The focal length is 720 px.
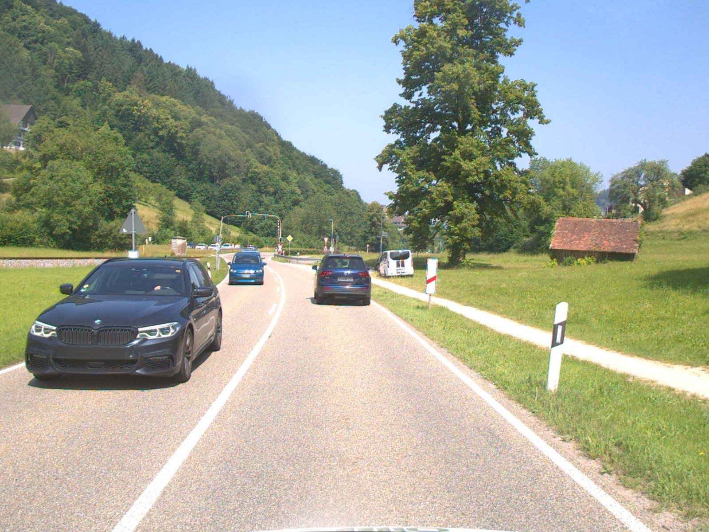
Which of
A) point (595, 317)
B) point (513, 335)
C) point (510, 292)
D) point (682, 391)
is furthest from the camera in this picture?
point (510, 292)

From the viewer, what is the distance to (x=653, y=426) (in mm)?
6597

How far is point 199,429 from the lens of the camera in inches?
258

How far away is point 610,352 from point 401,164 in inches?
1945

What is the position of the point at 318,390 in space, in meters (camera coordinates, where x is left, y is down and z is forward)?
(0.42, 1.40, 8.51)

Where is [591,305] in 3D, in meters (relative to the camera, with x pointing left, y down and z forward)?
(-7.27, 1.16, 21.94)

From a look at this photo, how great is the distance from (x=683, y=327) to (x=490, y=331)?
16.6 feet

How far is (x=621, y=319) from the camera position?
1948 centimetres

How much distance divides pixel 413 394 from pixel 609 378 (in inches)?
93.5

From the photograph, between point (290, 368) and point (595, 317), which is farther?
point (595, 317)

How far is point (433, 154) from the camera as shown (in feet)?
202

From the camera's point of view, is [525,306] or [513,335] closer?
[513,335]

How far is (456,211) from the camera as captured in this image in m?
57.4

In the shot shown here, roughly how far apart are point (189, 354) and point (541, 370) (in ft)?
15.4

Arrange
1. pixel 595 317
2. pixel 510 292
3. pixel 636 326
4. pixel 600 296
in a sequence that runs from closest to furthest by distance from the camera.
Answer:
pixel 636 326 < pixel 595 317 < pixel 600 296 < pixel 510 292

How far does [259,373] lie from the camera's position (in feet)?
31.4

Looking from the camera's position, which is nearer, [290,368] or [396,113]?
[290,368]

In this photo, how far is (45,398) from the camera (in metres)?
7.84

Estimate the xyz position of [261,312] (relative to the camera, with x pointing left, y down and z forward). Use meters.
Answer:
(2.62, 1.25, 20.07)

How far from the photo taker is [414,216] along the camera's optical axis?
61868 mm

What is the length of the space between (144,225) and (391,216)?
4409cm

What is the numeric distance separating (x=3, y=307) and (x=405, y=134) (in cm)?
4625

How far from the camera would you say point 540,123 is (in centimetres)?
6094
